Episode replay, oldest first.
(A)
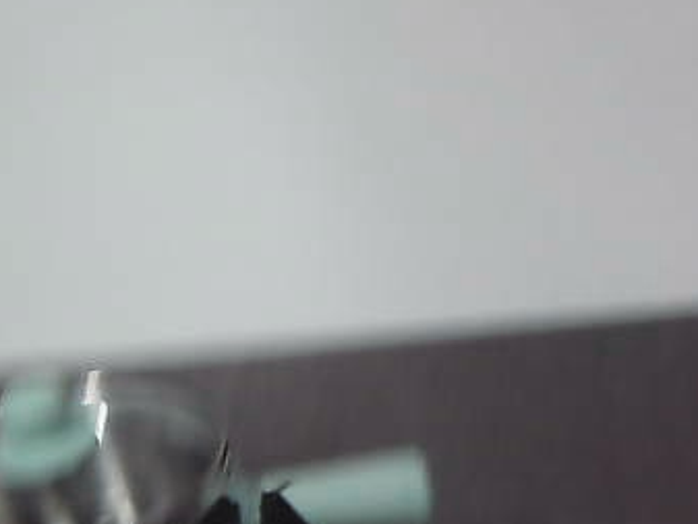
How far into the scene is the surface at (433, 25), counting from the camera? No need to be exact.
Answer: Roughly 71 centimetres.
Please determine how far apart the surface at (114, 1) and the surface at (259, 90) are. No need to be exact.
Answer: Roughly 13 centimetres.
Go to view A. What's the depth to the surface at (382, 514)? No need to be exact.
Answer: Roughly 40 centimetres.
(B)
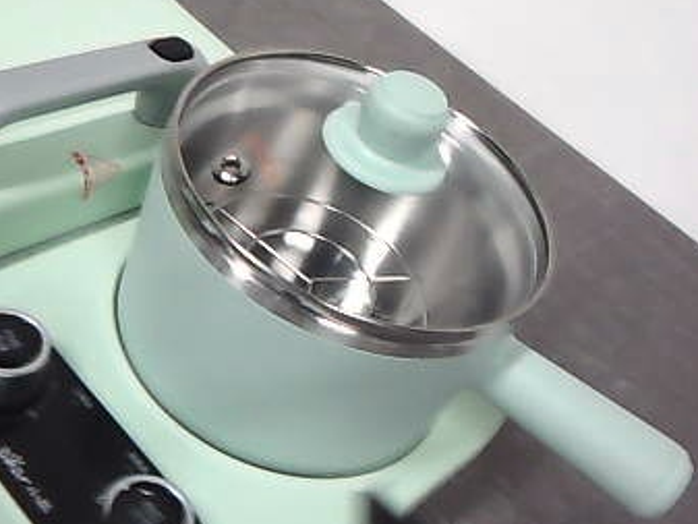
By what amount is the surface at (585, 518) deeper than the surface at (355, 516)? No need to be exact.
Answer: Roughly 12 centimetres.
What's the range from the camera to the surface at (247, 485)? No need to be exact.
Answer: Roughly 35 centimetres.
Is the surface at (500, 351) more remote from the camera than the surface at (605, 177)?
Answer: No.
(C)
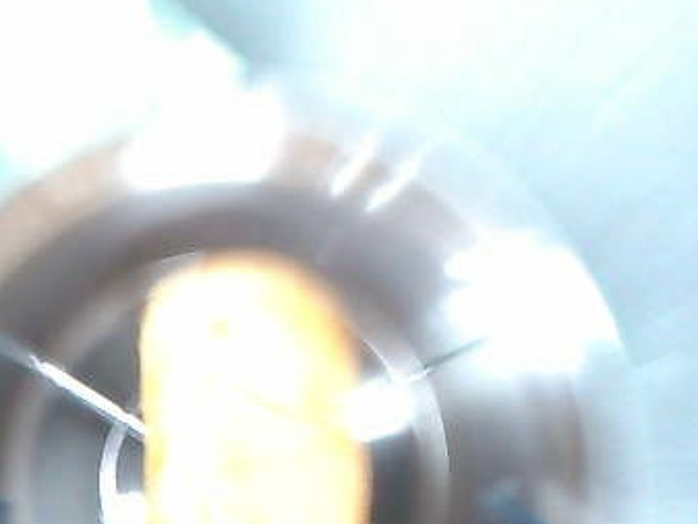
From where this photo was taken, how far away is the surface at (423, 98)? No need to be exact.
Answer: Roughly 34 centimetres.
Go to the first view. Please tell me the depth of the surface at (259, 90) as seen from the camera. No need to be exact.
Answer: Roughly 74 centimetres.
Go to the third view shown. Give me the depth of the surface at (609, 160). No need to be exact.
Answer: Roughly 35 centimetres.
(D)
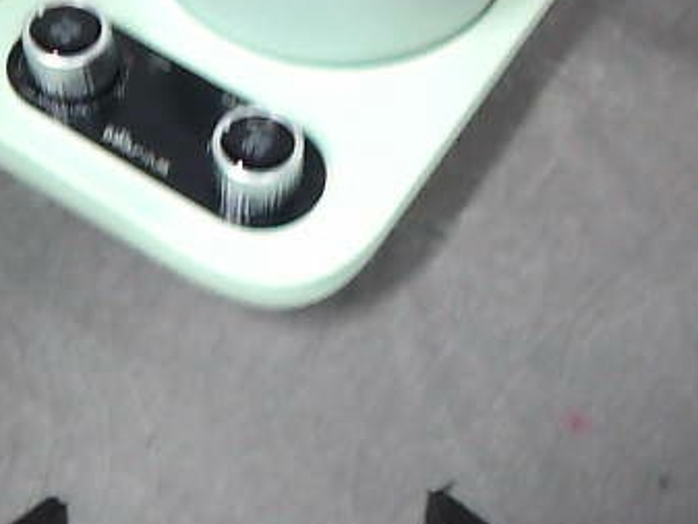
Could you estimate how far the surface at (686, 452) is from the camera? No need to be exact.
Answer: Roughly 37 centimetres.
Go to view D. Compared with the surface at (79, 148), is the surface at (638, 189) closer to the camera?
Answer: No.
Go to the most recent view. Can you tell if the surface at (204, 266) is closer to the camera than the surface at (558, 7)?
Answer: Yes.
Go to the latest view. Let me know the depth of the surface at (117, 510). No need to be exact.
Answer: Roughly 33 centimetres.
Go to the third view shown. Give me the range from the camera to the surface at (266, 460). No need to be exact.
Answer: Roughly 19 centimetres.
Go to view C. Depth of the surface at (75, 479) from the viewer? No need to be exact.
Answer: Roughly 23 centimetres.
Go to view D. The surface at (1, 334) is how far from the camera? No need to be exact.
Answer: Roughly 36 centimetres.
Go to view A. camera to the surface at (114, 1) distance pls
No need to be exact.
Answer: Roughly 73 centimetres.
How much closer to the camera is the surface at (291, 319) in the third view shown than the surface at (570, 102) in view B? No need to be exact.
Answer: 54 centimetres.
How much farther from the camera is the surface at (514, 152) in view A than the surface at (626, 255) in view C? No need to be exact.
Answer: 39 centimetres.
